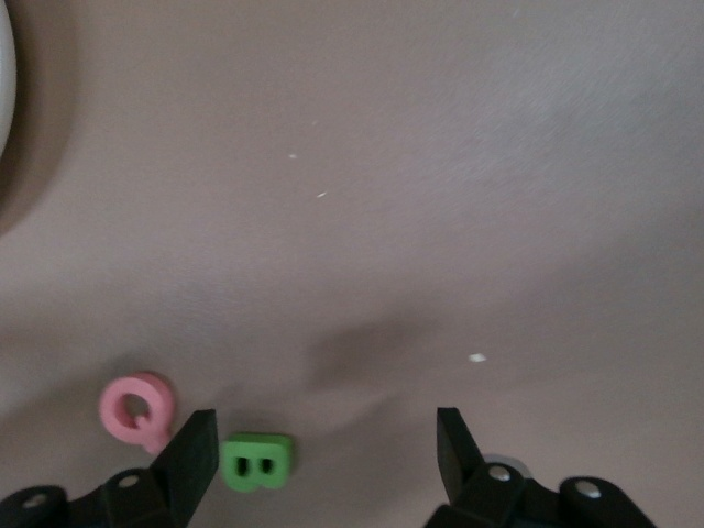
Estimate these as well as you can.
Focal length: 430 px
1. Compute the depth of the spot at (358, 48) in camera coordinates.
186 mm
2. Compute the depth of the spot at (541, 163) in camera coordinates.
183 mm
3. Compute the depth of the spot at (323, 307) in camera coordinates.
196 mm
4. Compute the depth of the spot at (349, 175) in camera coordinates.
190 mm
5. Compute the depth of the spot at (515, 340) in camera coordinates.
189 mm
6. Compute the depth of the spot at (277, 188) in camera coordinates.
194 mm
